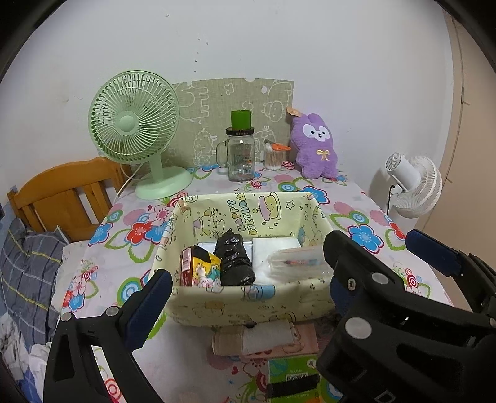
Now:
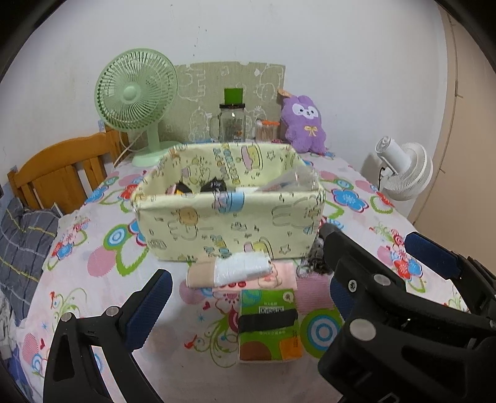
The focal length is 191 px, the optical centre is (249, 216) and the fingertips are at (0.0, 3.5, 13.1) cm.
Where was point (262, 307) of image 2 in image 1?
[288, 375]
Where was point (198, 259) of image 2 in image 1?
[222, 327]
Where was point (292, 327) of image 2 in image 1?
[315, 389]
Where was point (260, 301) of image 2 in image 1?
[286, 370]
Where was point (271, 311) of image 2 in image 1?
[296, 377]
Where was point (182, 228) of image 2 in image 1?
[207, 311]
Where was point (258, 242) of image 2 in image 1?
[283, 314]
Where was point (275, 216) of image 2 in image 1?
[303, 297]
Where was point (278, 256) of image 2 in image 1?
[301, 319]
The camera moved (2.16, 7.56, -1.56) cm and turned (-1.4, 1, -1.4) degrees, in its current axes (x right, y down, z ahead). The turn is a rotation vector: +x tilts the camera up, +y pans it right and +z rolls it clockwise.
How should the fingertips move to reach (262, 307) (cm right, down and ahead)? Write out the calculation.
In image 1: (288, 375)
Lens distortion: too large to triangulate
Depth by eye ~ 16.1 cm
Right of the camera ~ 1.1 cm
Down from the camera ~ 8.3 cm
From the fingertips = (right, down, depth) - fingertips = (1.1, 8.3, 16.1) - (0.0, 3.5, 13.1) = (1.1, 4.8, 3.0) cm
Is that point where the fingertips would close? no
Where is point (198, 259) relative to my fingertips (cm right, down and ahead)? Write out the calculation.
In image 1: (222, 327)
Lens distortion: too large to triangulate
Depth by eye ~ 21.7 cm
Right of the camera ~ -6.1 cm
Down from the camera ~ 5.0 cm
From the fingertips = (right, down, depth) - fingertips = (-6.1, 5.0, 21.7) - (0.0, 3.5, 13.1) = (-6.1, 1.5, 8.6) cm
Is that point where the fingertips would close? no
